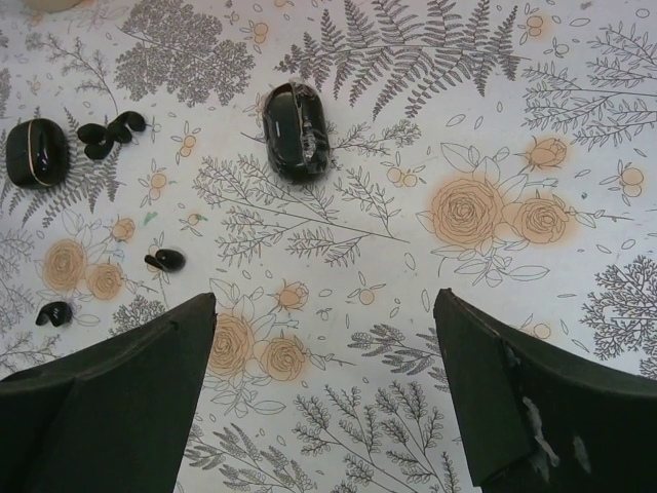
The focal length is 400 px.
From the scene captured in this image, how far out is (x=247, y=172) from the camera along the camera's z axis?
0.904ft

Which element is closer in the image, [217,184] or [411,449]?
[411,449]

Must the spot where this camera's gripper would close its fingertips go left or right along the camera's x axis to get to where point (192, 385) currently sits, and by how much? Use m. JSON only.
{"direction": "left", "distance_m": 0.041}

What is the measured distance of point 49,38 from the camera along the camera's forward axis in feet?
1.115

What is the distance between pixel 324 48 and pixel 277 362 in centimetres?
21.1

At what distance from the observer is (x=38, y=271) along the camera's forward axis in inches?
12.10

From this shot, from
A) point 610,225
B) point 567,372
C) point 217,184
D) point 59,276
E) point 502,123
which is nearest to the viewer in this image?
point 567,372

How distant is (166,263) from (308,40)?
7.13 inches

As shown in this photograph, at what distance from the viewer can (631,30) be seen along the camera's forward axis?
229 millimetres

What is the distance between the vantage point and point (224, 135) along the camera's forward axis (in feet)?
0.932

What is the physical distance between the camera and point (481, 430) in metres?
0.105

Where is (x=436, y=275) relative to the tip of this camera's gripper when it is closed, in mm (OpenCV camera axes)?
(64, -5, 86)

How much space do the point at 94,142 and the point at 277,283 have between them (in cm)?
18.5

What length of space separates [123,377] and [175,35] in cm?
30.5

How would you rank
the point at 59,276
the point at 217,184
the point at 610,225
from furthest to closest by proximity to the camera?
the point at 59,276 > the point at 217,184 > the point at 610,225

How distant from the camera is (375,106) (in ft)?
0.852

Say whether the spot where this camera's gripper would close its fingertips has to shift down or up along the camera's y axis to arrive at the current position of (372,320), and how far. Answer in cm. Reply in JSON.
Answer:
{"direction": "down", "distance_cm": 2.3}

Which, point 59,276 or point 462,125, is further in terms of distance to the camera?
point 59,276

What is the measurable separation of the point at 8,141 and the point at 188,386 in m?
0.300

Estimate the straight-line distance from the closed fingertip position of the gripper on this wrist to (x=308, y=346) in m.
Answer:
0.107

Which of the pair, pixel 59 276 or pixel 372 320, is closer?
pixel 372 320

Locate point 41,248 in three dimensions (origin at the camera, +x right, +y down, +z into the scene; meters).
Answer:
(-0.223, -0.002, 0.310)

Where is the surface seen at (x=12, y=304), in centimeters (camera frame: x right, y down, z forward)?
(-24.5, 4.1, 30.9)

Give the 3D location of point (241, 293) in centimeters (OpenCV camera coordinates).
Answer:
(-5.7, 2.8, 26.4)

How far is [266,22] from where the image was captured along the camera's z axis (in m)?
0.289

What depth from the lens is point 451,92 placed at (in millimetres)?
249

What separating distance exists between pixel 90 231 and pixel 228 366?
0.151 metres
